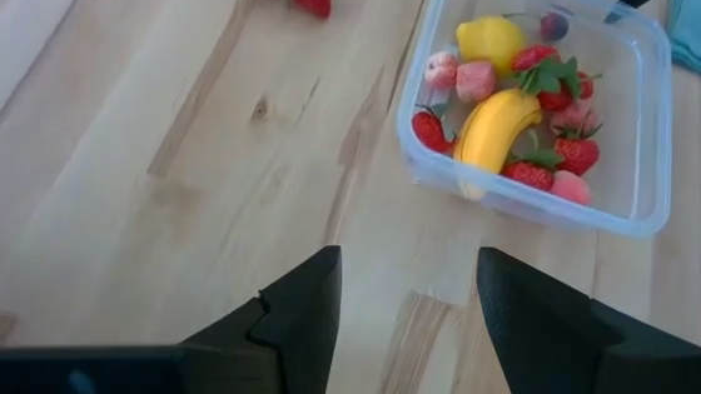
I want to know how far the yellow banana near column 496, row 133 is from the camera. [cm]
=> 26.4 centimeters
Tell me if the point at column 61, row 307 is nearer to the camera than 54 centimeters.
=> yes
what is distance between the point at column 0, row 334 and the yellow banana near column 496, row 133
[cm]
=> 30.4 centimeters
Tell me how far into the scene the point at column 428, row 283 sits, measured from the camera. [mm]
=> 261 millimeters
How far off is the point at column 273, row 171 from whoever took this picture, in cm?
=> 26.9 centimeters
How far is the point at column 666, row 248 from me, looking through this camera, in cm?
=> 29.5 centimeters
